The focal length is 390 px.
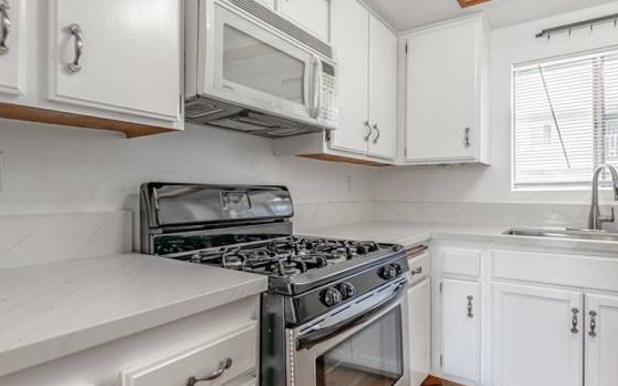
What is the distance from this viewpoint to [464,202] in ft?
9.04

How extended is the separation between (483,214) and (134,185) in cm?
222

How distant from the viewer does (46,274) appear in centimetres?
106

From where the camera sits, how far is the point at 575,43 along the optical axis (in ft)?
8.07

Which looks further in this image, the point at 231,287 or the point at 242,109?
the point at 242,109

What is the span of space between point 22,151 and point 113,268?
1.46 feet

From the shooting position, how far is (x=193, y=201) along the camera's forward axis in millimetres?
1527

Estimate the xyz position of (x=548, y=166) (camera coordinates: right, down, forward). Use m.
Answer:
(1.55, -0.16, 2.54)

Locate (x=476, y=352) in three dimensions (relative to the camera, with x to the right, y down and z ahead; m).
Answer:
(0.91, 0.86, 2.07)

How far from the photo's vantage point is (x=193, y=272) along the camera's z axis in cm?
111

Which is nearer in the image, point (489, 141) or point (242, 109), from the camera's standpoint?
point (242, 109)

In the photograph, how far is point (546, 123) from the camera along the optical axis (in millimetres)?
2571

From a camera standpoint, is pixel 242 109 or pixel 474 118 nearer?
pixel 242 109

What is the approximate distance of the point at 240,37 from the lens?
53.9 inches

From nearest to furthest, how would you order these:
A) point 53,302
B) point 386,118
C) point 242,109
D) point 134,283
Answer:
point 53,302, point 134,283, point 242,109, point 386,118

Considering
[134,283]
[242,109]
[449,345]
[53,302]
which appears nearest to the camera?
[53,302]

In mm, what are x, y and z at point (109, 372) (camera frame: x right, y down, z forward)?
(-375, 338, 719)

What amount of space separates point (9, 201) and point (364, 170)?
2285 mm

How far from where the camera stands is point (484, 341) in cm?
205

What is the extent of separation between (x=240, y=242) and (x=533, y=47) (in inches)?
90.5

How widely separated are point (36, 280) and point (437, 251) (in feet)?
6.18

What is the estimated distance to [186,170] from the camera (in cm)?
164

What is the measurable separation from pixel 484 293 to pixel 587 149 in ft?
3.92
